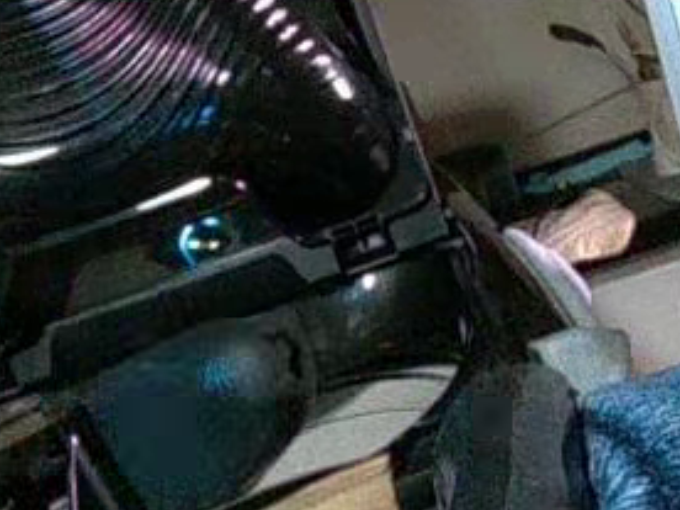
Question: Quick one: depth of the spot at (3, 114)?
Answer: roughly 31.9 in

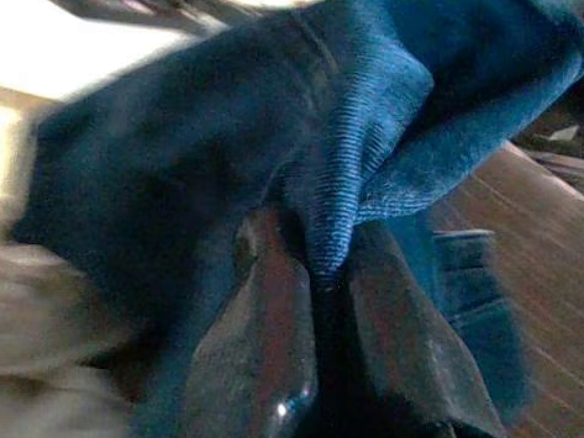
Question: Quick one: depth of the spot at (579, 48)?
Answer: roughly 3.9 in

